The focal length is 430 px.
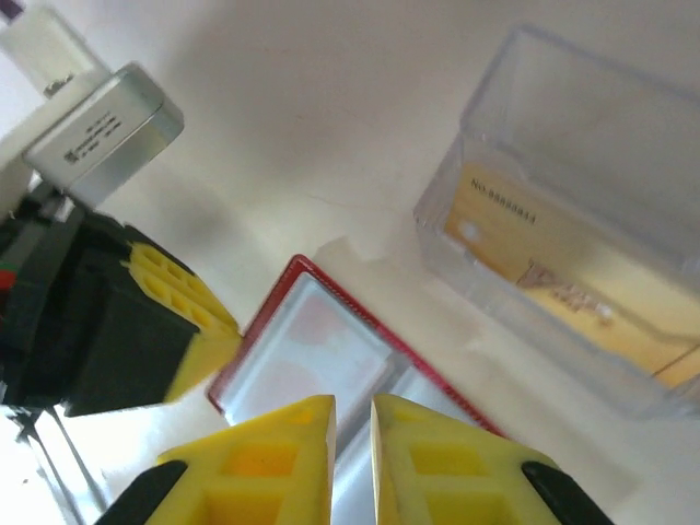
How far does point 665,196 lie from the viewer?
157 millimetres

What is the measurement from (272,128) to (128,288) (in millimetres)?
132

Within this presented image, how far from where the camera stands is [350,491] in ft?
0.65

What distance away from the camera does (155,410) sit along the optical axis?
0.912 ft

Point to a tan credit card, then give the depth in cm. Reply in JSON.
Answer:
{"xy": [535, 263], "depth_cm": 14.5}

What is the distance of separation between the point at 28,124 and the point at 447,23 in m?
0.17

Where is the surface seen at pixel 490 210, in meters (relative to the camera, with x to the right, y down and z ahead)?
(0.049, -0.018, 0.147)

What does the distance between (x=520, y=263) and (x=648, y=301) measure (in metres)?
0.04

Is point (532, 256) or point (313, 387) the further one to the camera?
point (313, 387)

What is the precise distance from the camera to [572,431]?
16.6 centimetres

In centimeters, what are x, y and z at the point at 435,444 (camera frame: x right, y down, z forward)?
(1.4, 3.0, 7.0)

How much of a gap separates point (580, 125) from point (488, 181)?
2.49 inches

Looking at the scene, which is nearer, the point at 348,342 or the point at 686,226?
the point at 686,226

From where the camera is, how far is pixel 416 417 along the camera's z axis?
78 millimetres

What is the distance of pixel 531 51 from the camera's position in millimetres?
182

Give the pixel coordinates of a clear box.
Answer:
(613,141)

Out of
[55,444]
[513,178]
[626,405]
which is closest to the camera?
[513,178]

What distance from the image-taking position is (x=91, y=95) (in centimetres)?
12.0

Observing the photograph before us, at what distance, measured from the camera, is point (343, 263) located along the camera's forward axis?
21.9 cm
